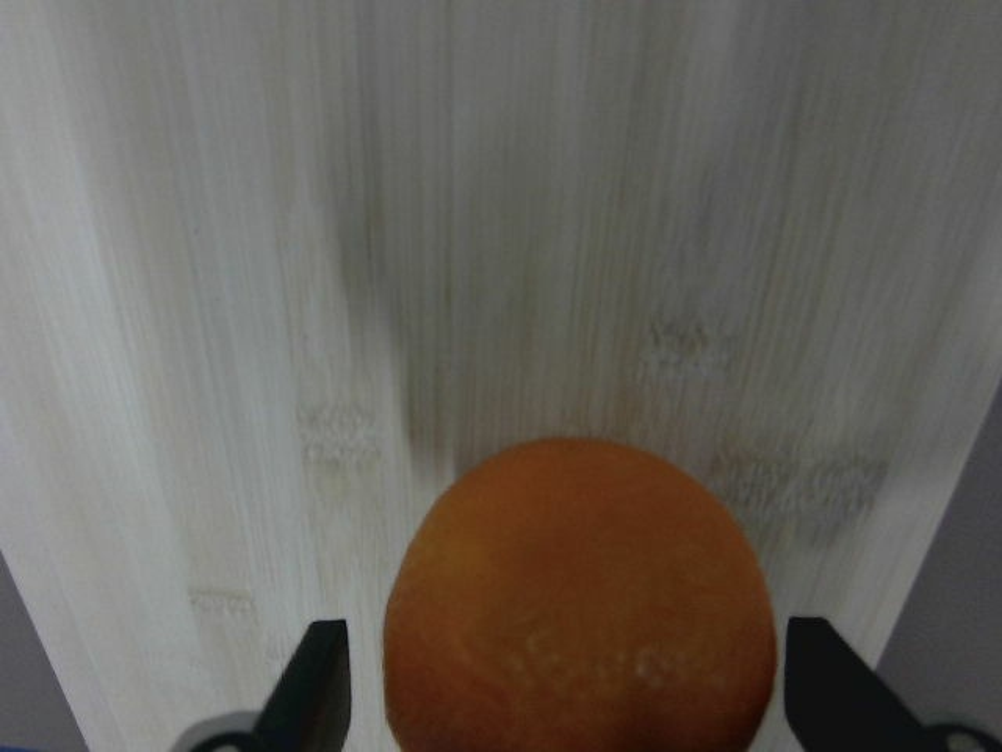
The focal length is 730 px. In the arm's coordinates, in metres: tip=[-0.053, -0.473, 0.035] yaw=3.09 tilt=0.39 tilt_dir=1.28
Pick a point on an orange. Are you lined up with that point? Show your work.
Orange: at (580, 607)
Going straight down, the gripper lands at: (564, 564)
Error right in the image ~ 0.003 m
Error up in the image ~ 0.042 m, after correcting for the viewing angle (in raw pixels, the point is below the landing spot)
Image right, in the arm's axes = (cos(yaw), sin(yaw)) = (cos(3.09), sin(3.09)) = (-0.999, 0.052)
Image up, in the arm's axes = (-sin(yaw), cos(yaw)) = (-0.052, -0.999)
Move = error right * image right + error up * image up = 0.003 * (-0.999, 0.052) + 0.042 * (-0.052, -0.999) = (-0.005, -0.042) m
New position = tip + move = (-0.053, -0.473) + (-0.005, -0.042) = (-0.058, -0.515) m
Length of the move = sqrt((-0.005)**2 + (-0.042)**2) = 0.042 m
Lined up (within 0.02 m)? 0.042 >= 0.02, so no
